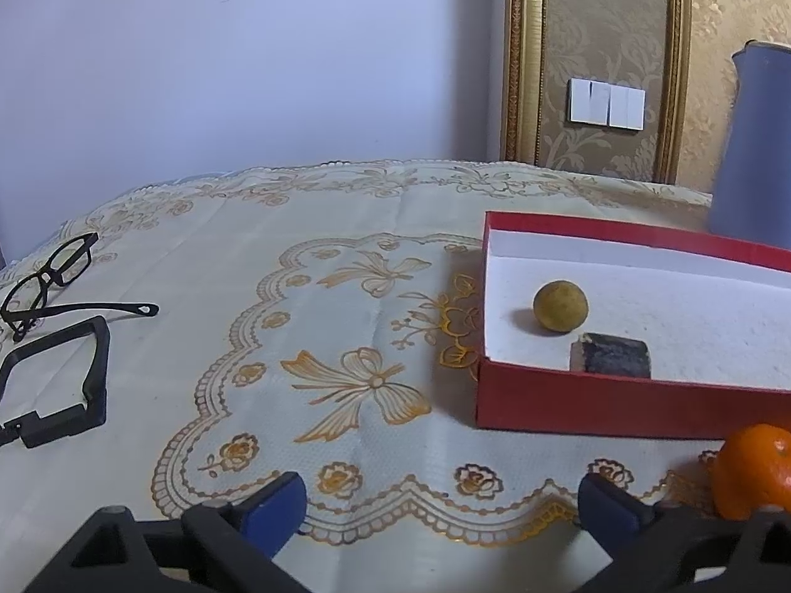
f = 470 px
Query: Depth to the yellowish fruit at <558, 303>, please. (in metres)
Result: 0.234 metres.
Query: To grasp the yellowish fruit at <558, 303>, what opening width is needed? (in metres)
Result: My estimate is 0.029 metres.
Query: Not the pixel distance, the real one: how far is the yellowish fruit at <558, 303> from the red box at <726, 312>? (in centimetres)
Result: About 13.8 centimetres, straight-line.
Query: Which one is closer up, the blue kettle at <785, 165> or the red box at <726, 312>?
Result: It looks like the red box is nearer.
